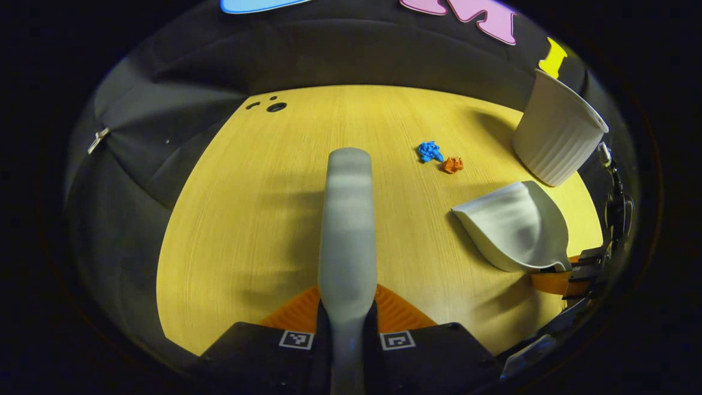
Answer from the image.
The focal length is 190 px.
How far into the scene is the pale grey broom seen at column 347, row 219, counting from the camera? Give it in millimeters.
Roughly 121 mm from the viewpoint.
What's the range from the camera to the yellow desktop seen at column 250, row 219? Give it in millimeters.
The depth is 232 mm.
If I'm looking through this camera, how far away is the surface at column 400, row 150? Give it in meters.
About 0.303 m.
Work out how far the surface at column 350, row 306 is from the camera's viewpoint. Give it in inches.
Depth: 3.7 in.
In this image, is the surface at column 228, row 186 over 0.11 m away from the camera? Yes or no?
yes
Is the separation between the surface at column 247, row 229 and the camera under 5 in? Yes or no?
no
